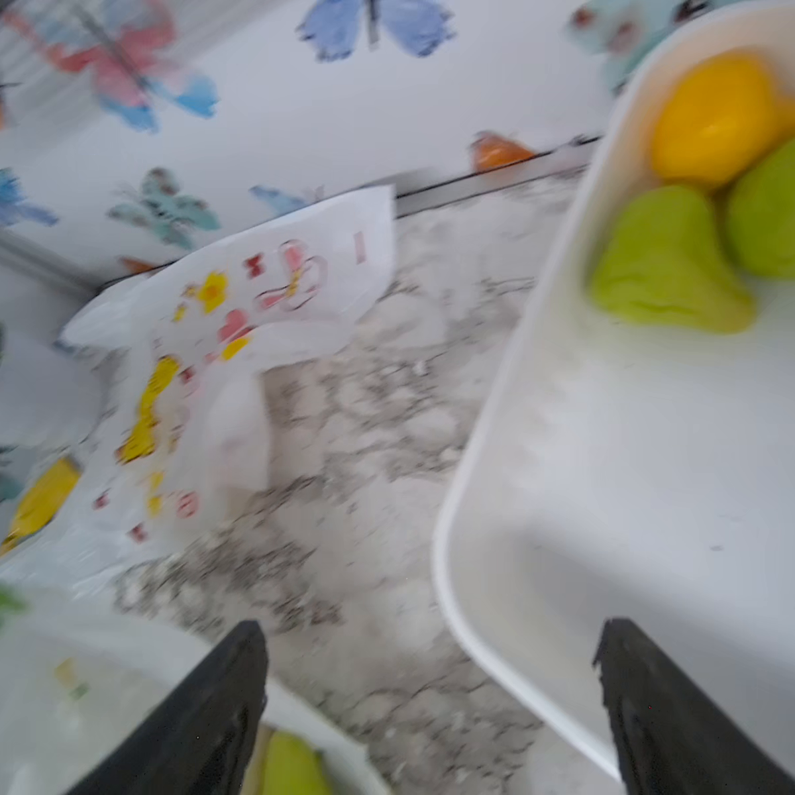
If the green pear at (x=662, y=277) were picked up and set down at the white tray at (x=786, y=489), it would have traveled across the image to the right.
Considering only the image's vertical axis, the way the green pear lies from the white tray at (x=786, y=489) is up.
